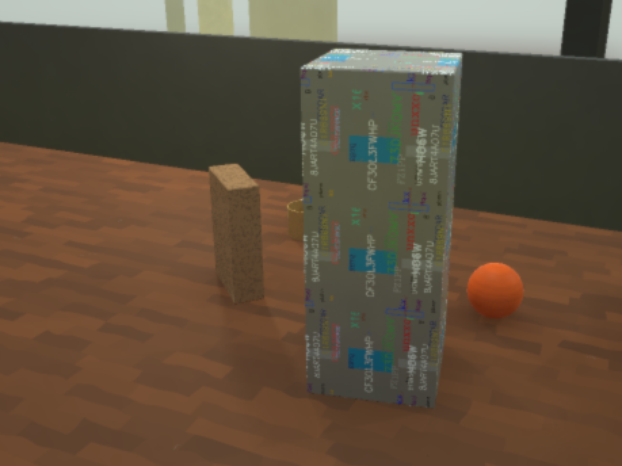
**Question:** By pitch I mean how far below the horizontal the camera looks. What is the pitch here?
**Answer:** about 22 degrees

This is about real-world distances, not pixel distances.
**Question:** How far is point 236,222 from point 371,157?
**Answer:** about 18.5 centimetres

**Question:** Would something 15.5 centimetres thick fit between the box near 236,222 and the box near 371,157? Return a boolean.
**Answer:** false

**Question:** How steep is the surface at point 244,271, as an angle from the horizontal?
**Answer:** about 90 degrees

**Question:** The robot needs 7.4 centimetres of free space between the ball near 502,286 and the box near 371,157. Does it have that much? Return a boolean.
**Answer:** false

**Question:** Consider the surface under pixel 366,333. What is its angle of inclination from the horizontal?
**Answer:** about 90 degrees

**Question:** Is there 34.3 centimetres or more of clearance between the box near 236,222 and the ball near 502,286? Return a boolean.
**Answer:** false

